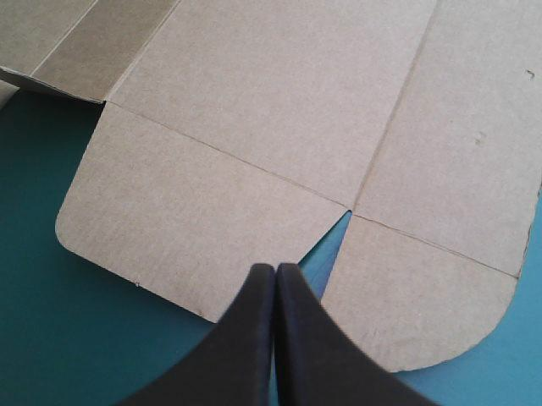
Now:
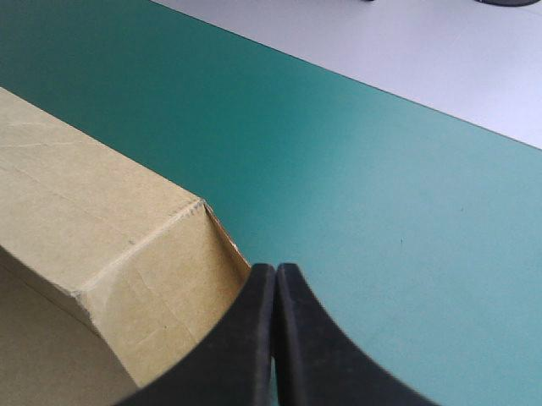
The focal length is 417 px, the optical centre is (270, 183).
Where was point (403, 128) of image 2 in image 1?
out of view
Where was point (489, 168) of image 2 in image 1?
out of view
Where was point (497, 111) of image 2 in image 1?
out of view
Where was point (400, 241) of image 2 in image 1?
out of view
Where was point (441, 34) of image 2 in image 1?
out of view
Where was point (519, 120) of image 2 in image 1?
out of view
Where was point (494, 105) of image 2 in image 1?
out of view
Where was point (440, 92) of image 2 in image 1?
out of view
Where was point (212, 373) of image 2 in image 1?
on the gripper
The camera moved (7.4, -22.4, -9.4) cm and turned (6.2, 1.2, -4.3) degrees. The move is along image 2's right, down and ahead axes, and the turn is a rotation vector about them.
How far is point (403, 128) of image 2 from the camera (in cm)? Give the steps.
Match in image 1: out of view, so can't triangulate
Estimated depth ≈ 57.3 cm
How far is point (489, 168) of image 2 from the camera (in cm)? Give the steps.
Match in image 1: out of view, so can't triangulate
Estimated depth ≈ 53.4 cm
